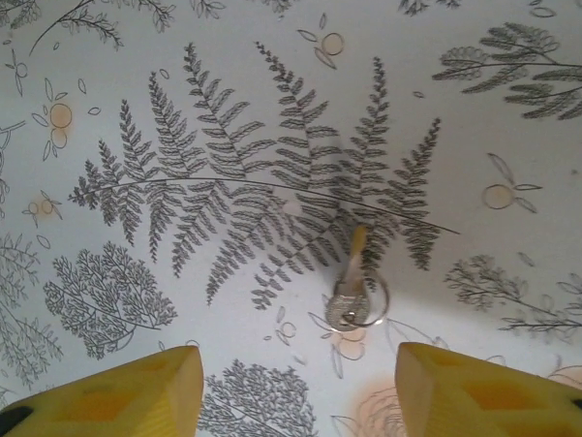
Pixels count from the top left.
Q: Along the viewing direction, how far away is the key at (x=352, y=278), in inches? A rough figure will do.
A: 5in.
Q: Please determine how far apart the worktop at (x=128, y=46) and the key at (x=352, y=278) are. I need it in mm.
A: 129mm.
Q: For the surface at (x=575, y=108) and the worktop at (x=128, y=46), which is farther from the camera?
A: The worktop at (x=128, y=46).
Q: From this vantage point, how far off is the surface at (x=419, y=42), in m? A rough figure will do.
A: 0.12m.
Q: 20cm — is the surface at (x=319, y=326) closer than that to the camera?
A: Yes.
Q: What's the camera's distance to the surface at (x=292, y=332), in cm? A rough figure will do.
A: 15cm.
